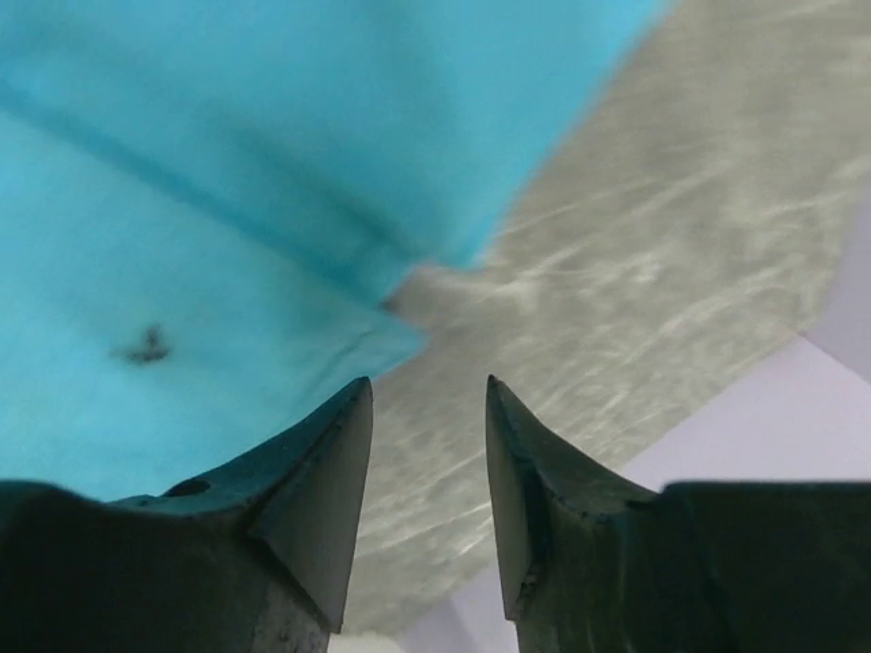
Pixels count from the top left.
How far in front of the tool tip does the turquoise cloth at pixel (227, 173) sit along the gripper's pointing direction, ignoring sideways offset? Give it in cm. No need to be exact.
2 centimetres

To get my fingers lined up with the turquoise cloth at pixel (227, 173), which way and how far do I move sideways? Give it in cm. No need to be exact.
4 centimetres left

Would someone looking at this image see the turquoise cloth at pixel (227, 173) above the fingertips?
yes

